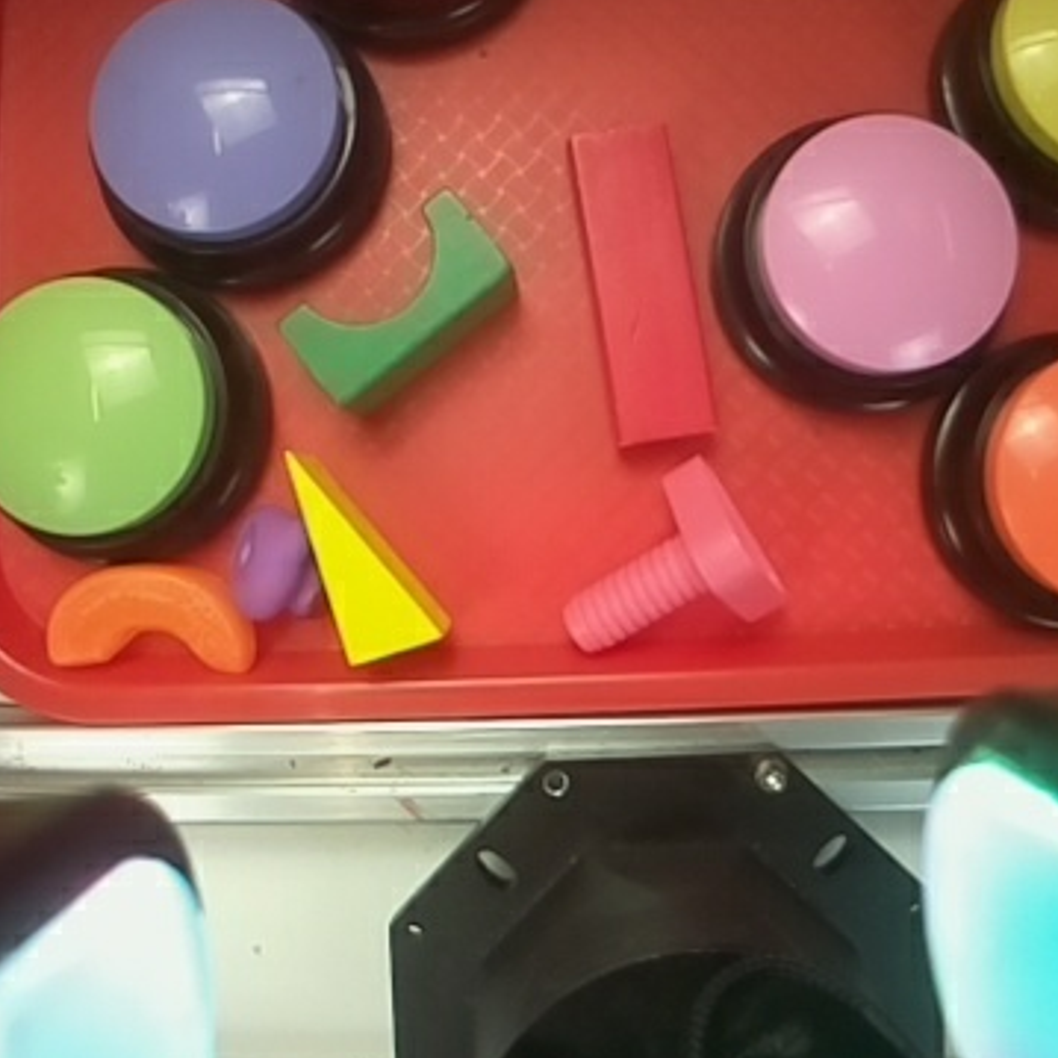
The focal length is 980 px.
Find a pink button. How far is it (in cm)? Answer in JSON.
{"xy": [885, 222], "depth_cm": 25.9}
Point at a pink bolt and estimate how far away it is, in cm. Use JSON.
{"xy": [708, 558], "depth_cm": 24.7}
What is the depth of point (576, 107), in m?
0.294
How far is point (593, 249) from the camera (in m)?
0.278
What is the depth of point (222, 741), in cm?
28.2
